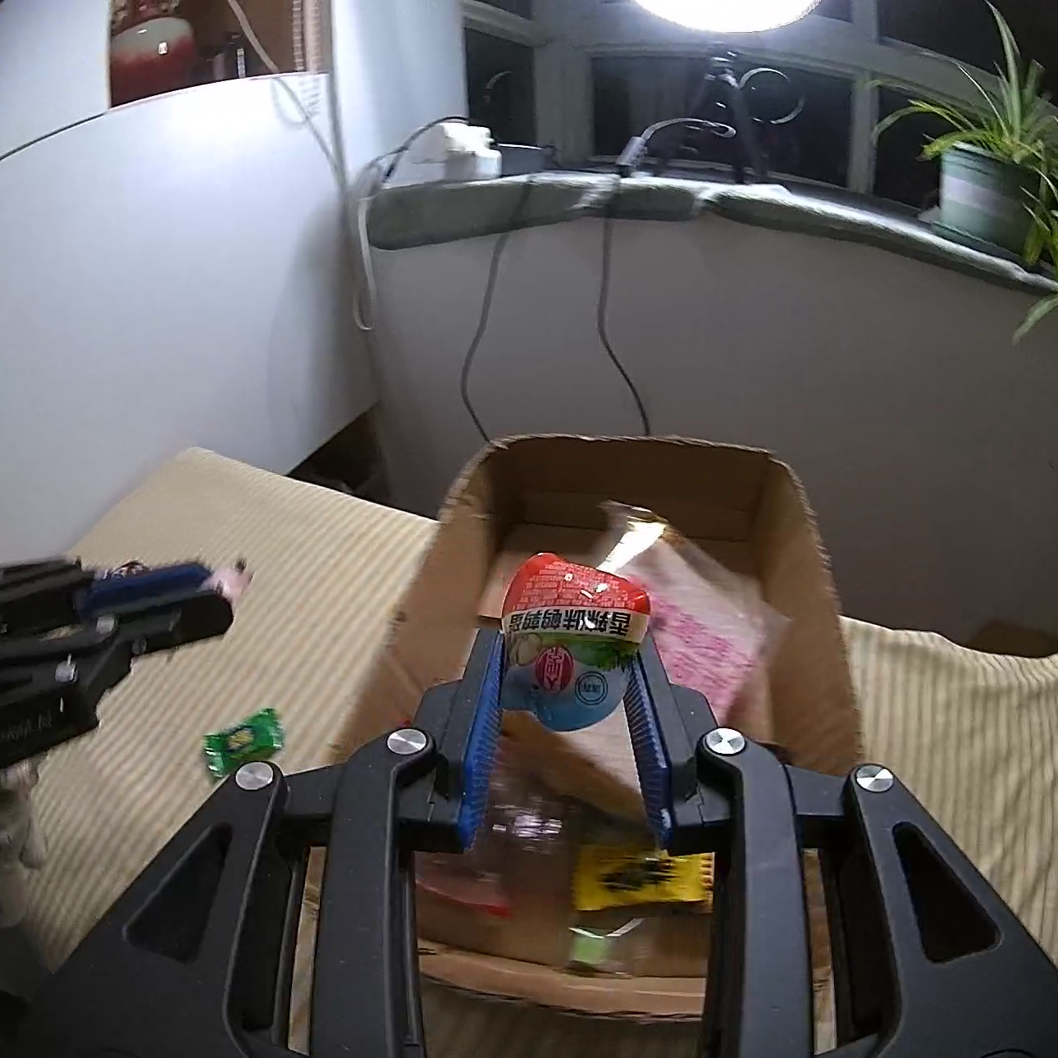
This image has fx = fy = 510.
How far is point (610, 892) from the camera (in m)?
0.14
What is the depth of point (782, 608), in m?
0.23
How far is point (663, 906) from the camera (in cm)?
14.0
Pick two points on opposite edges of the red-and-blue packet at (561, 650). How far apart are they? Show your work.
True span ≈ 3.8 cm
Edges: (537, 719), (592, 567)
Span in pixels = √((592 − 537)² + (719 − 567)²) = 162 px
